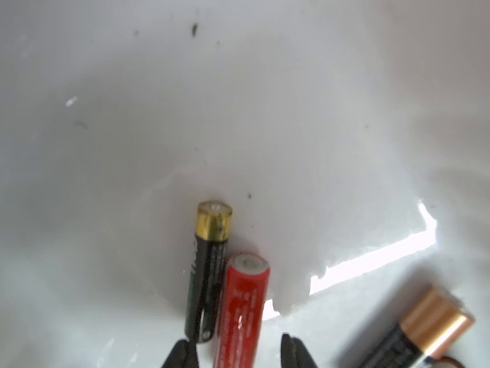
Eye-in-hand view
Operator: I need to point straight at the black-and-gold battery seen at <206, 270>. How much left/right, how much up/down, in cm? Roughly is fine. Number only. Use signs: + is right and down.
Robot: -1, -2
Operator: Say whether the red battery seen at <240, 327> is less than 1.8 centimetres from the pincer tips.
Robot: yes
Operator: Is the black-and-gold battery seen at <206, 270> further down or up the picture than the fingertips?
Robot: up
